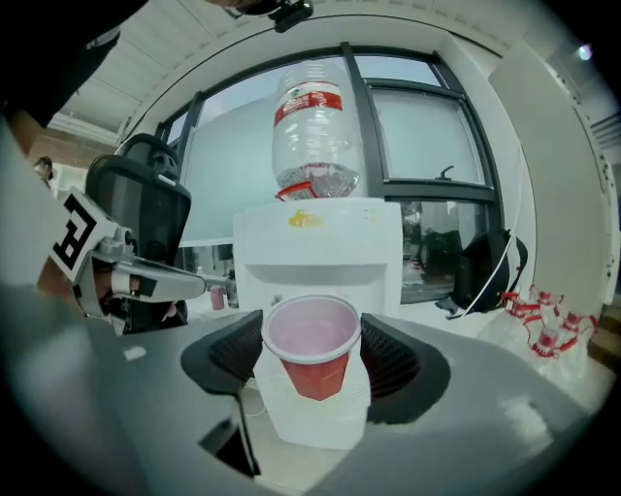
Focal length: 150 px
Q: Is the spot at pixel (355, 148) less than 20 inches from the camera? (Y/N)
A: Y.
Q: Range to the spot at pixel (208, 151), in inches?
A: 39.6 inches.
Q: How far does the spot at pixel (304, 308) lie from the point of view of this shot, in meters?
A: 0.105 meters.
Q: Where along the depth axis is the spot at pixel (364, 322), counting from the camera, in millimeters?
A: 83 millimeters.
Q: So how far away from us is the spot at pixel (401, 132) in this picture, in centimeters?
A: 68.1 centimeters.
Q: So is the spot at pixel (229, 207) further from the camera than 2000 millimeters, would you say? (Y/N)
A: N.
